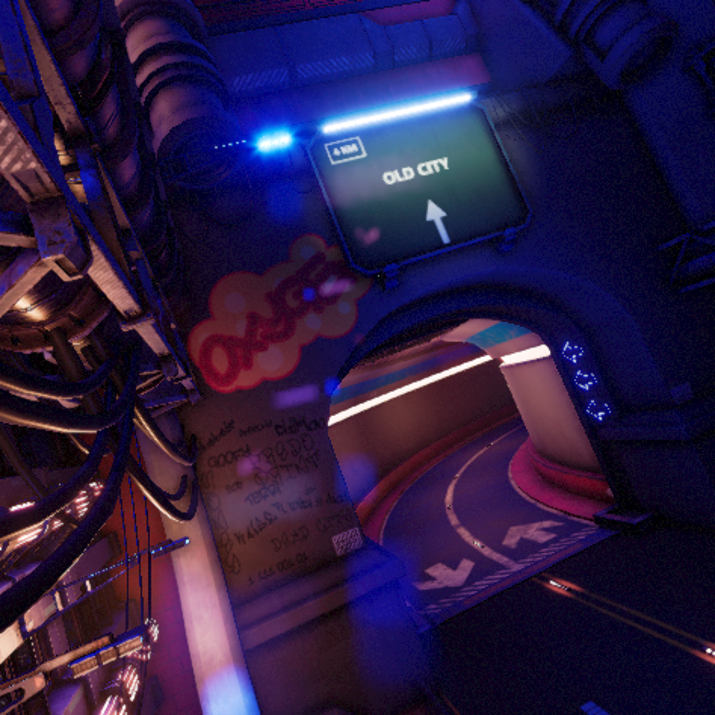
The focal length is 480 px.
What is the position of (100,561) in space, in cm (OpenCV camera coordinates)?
(-760, 598, 1398)

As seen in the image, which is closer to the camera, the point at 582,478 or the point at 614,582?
the point at 614,582

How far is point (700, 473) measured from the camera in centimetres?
1940

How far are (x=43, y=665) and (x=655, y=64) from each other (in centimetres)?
2485

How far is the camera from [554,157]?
2064 cm

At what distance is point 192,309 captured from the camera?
1584 cm

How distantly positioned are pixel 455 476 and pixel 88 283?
134ft

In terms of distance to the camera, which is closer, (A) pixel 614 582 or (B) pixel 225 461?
(B) pixel 225 461

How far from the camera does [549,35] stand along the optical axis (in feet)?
64.4

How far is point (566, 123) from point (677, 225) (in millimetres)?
6536

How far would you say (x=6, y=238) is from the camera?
7.76 ft

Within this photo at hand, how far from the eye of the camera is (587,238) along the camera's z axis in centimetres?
2033

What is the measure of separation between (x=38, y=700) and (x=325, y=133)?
1778cm

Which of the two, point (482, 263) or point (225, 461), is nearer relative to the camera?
point (225, 461)

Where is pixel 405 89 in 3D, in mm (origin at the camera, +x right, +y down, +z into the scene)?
(2164, -12331, 21877)

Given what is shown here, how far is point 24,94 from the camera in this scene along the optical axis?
265cm

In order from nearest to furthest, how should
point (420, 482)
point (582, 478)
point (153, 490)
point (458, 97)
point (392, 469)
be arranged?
point (153, 490), point (458, 97), point (582, 478), point (420, 482), point (392, 469)

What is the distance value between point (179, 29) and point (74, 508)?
14350mm

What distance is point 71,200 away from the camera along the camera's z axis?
8.97 ft

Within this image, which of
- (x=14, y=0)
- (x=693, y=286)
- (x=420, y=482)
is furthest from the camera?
(x=420, y=482)

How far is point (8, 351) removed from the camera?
5.13 meters

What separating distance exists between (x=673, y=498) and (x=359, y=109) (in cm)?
2093

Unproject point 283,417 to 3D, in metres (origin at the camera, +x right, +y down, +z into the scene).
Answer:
(-2.51, 1.97, 16.03)
